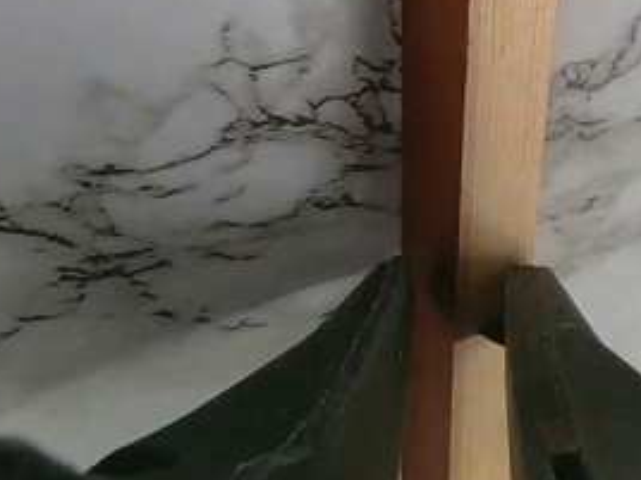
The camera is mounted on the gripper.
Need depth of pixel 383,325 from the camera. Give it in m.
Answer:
0.117 m
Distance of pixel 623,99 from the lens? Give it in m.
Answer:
0.161 m
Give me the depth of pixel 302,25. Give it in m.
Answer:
0.131 m
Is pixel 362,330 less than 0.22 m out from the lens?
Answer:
Yes
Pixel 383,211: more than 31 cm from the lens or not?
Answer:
No
